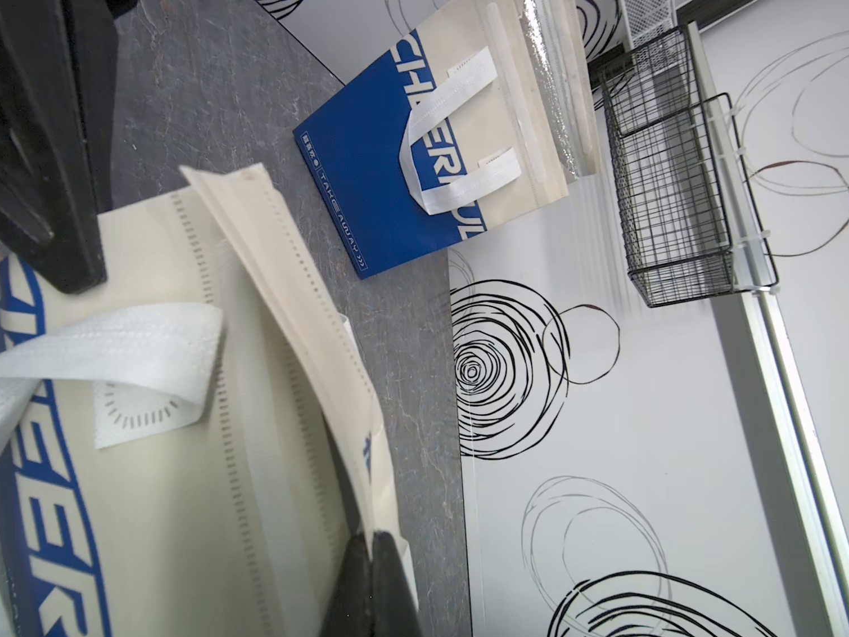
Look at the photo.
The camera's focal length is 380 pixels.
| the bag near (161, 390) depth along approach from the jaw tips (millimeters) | 19 |
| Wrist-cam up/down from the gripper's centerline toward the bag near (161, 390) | up |
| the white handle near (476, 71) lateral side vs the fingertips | right |
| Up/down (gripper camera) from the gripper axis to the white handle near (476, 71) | up |
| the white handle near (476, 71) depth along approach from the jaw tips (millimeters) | 351 |
